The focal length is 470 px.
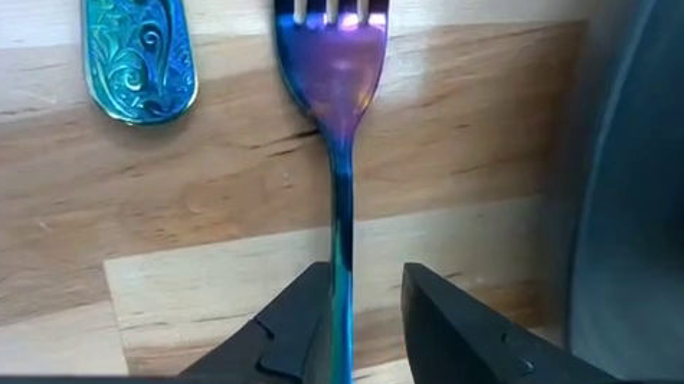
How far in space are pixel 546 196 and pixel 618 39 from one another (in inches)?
1.64

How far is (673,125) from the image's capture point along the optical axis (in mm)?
123

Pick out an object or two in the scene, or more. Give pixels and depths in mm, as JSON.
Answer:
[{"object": "spoon", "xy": [134, 29], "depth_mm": 85}]

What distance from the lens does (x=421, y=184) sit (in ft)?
0.378

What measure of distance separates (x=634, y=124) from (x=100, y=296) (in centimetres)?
13.5

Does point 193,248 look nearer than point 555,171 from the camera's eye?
Yes

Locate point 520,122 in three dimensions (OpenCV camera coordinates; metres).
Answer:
(0.045, -0.017, 0.118)

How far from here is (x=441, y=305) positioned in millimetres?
80

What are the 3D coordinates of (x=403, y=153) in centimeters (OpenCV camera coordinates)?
(1.5, -0.9, 11.1)

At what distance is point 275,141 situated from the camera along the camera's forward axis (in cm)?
10.2

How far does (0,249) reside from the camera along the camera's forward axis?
3.60 inches

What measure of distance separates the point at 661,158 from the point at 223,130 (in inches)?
4.48

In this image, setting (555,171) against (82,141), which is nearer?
(82,141)

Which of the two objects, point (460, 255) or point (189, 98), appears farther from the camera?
point (460, 255)

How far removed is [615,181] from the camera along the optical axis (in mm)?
123

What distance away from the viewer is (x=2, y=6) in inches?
3.18

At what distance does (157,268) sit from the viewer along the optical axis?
0.102m
